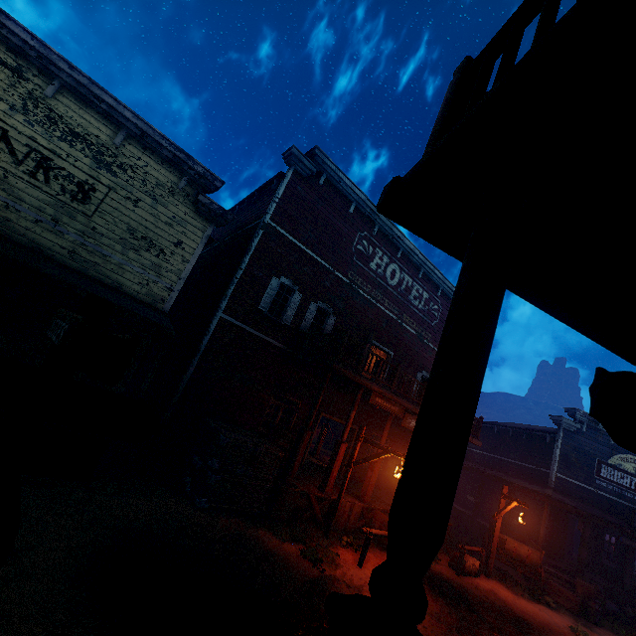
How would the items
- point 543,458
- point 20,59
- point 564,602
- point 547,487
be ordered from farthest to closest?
point 543,458, point 547,487, point 564,602, point 20,59

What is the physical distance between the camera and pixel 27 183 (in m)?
7.99

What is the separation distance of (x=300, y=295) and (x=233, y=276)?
280cm

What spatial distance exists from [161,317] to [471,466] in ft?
68.5

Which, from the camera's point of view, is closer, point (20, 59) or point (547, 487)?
point (20, 59)

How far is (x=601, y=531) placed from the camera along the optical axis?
1731 centimetres

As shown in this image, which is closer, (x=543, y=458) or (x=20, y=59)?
(x=20, y=59)

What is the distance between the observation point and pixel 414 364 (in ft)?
56.9

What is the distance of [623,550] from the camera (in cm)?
1727

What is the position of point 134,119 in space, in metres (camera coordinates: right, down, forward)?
(-5.24, -5.66, 9.09)

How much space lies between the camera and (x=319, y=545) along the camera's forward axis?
8727 millimetres

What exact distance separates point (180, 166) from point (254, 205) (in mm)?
4500

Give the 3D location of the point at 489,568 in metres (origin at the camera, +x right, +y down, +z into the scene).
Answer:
(6.60, 9.65, 12.23)

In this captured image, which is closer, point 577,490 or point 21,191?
point 21,191

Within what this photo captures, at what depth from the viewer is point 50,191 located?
825 cm

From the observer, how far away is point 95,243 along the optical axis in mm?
8828

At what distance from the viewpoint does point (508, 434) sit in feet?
71.5

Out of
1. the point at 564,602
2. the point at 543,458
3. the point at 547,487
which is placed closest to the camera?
the point at 564,602

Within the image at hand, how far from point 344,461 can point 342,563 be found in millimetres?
6224

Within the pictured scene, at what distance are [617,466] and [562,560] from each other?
659 cm

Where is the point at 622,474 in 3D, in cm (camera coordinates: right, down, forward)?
(1748, 898, 1825)

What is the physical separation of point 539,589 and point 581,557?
556 cm

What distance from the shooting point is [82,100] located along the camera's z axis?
865 centimetres
